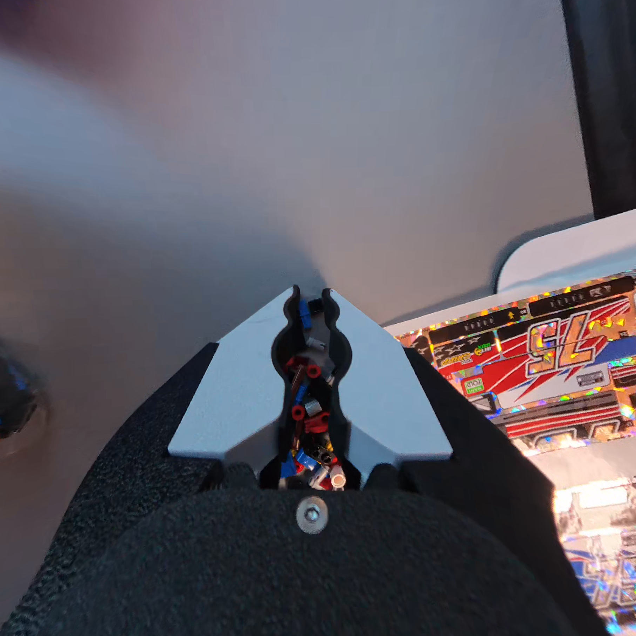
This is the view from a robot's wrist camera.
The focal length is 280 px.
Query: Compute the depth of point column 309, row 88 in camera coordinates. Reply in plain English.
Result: Looking through the camera, point column 309, row 88 is about 153 mm away.
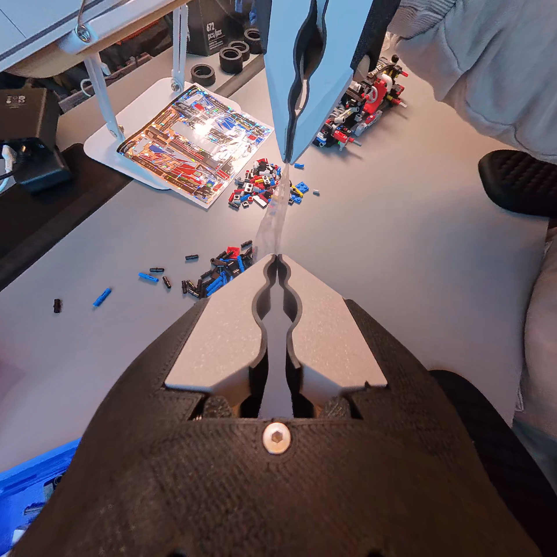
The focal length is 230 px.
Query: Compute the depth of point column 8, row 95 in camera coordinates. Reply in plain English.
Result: Looking through the camera, point column 8, row 95 is about 319 mm away.
